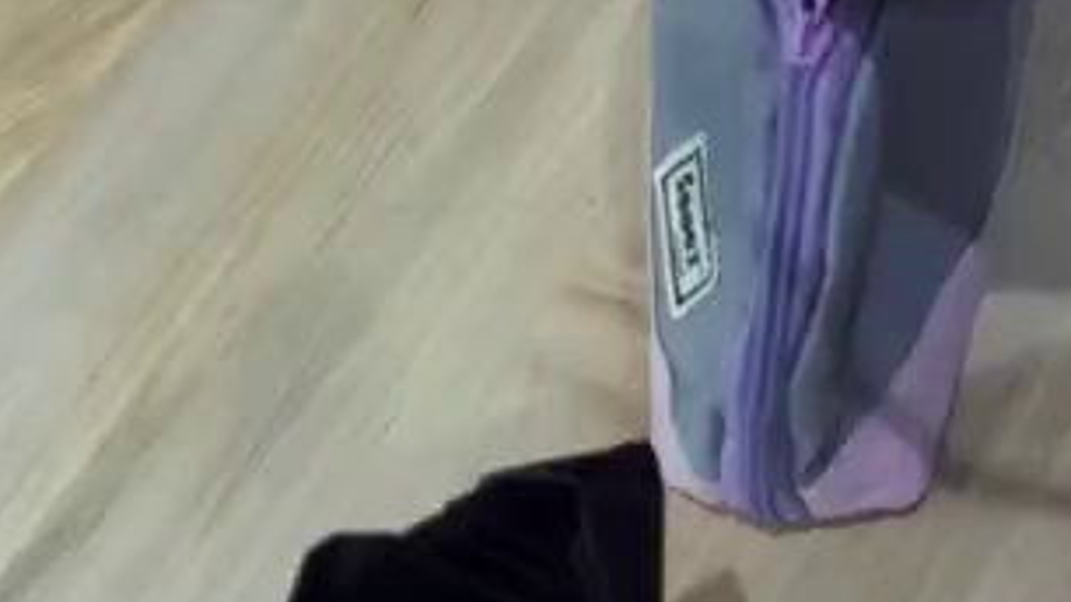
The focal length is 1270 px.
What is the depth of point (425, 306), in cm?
36.6
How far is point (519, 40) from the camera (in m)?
0.390
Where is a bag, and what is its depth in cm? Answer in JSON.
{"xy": [831, 71], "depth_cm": 25.3}
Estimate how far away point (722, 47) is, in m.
0.278
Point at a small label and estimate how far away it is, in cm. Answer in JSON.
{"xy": [684, 183], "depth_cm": 29.6}
